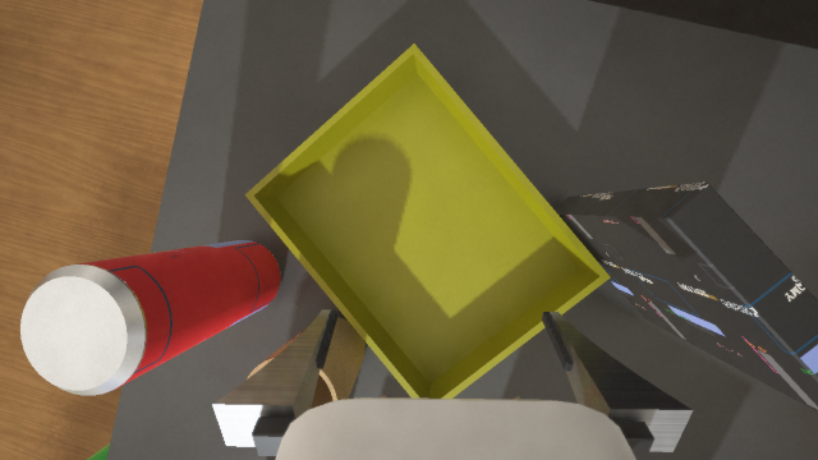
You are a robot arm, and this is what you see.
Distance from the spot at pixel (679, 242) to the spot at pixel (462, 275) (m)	0.148 m
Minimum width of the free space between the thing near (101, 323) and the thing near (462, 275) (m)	0.024 m
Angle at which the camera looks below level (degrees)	84 deg
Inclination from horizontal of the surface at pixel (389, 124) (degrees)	0 deg
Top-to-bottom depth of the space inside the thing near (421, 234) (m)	0.032 m
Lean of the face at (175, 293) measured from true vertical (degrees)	0 deg
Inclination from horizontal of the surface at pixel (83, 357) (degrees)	0 deg
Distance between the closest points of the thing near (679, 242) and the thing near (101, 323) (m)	0.192 m
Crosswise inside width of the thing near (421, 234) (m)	0.131 m
